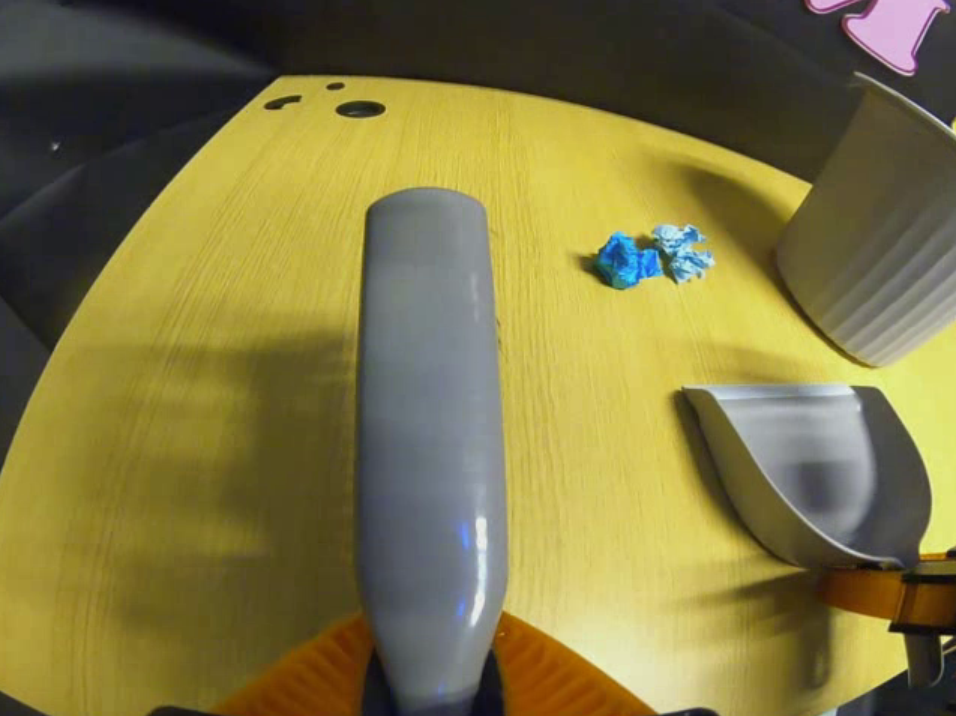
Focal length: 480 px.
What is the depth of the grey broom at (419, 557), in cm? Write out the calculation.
True span ≈ 3.5 cm
Endpoints: (356, 557), (508, 557)
Span in the image = 508 − 356 = 152 px
Distance from the camera = focal length × true span / span in the image = 480 × 3.5 / 152 = 11.1 cm
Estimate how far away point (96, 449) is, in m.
0.21
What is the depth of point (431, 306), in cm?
12.0
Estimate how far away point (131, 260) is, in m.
0.29
